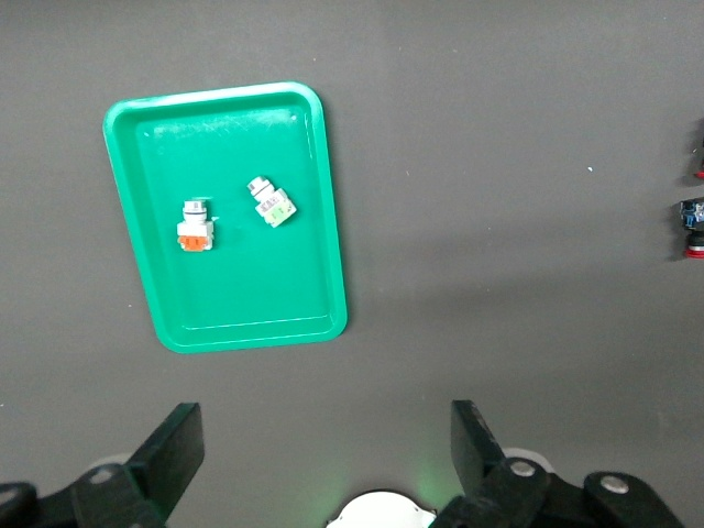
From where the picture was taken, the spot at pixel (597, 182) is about 54.8 centimeters away.
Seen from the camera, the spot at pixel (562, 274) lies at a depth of 58.5 centimeters.
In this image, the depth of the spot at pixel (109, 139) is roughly 50.5 centimeters.
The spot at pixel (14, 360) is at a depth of 62.7 centimeters.
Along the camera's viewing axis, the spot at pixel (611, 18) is 49.2 centimeters out.
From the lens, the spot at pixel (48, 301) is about 59.9 centimeters away.
